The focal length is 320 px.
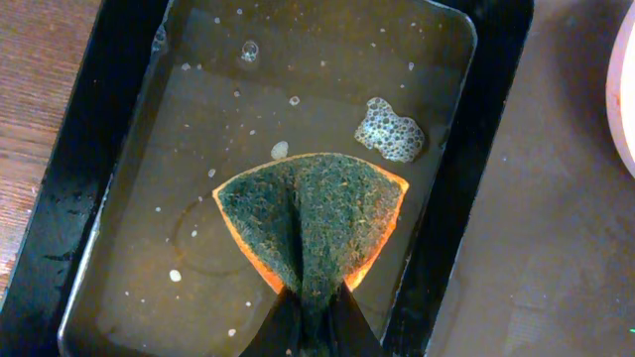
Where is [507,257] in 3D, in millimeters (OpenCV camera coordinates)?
(112, 46, 189)

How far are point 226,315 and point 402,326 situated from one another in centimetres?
9.8

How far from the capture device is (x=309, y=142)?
0.184 metres

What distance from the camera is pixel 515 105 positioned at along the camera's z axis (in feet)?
0.626

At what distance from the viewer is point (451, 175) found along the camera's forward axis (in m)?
0.172

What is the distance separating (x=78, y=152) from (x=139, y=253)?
0.063 metres

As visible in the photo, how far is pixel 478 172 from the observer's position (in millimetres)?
150

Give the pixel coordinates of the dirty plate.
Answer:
(625, 90)

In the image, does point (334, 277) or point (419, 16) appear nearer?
point (334, 277)

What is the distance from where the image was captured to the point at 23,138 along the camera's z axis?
0.601ft

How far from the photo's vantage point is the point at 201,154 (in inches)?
7.18

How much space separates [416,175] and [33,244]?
0.192m

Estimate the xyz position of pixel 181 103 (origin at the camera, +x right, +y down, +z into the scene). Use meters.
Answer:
(-0.078, -0.043, 0.182)

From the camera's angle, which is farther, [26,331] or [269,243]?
[26,331]

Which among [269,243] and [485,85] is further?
[485,85]

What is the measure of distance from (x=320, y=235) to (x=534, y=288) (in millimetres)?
172

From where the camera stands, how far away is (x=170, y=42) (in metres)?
0.182

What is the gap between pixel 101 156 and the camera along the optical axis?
0.168 m
